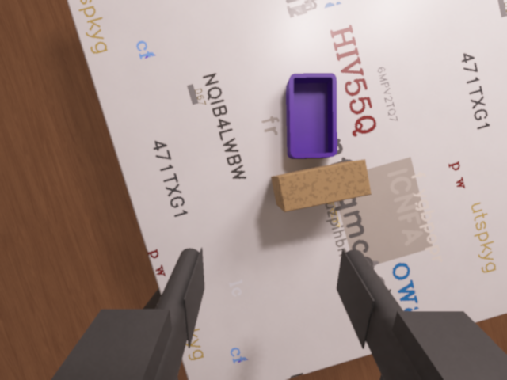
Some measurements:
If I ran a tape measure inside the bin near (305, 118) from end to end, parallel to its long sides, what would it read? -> 72 mm
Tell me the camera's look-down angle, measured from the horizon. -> 86 degrees
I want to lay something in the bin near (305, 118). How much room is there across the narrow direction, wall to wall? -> 37 mm
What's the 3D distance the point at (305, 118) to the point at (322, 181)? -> 83 mm
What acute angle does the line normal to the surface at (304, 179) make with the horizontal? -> 90 degrees
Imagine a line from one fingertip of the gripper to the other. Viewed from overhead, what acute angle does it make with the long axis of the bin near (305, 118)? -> 88 degrees
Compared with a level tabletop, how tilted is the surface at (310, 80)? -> 85 degrees
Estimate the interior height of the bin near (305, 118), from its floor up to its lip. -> 16 mm
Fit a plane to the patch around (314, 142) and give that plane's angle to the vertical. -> 90 degrees
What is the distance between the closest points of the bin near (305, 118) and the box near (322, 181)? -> 7 mm
